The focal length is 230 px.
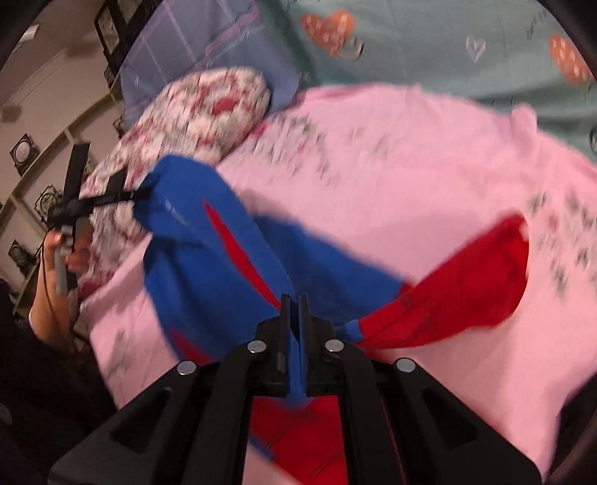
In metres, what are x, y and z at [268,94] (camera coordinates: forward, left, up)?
(0.549, 0.078, 0.421)

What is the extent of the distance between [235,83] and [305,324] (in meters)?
0.617

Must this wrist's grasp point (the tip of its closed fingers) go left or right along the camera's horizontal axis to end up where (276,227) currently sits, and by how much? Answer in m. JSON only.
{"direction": "left", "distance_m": 0.027}

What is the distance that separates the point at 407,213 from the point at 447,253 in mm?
74

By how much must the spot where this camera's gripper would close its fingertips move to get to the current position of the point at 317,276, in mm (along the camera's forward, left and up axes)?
(113, -22, 1)

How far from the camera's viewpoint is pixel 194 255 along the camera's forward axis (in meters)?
0.307

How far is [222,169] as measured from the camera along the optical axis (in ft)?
1.607

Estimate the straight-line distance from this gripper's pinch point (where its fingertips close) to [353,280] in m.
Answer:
0.113

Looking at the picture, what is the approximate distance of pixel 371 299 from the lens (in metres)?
0.209

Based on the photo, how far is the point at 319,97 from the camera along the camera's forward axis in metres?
0.499

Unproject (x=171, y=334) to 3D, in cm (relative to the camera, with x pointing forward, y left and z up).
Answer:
(24.1, 15.7, -11.5)

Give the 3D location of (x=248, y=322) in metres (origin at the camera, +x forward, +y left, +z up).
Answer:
(0.230, 0.050, -0.084)

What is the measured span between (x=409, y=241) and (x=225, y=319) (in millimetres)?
229

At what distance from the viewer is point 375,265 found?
0.793 feet

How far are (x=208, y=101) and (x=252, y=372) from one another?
61.4 cm

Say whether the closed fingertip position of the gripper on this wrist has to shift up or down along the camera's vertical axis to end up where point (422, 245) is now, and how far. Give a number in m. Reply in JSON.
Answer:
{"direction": "up", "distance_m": 0.034}

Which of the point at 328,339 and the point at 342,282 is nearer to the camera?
the point at 328,339

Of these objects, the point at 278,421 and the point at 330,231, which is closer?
the point at 278,421

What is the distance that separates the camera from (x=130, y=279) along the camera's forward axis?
35.5 centimetres

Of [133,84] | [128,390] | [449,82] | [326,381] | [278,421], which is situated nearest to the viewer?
[326,381]

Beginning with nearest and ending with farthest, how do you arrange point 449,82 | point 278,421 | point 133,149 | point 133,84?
point 278,421, point 449,82, point 133,149, point 133,84

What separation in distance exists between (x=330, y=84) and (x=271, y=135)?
0.829 feet

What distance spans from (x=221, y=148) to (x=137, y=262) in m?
0.328

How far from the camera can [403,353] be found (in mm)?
173

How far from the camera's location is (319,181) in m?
0.355

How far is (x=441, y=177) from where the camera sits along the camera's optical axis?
0.904 feet

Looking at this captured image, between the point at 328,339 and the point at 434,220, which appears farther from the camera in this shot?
the point at 434,220
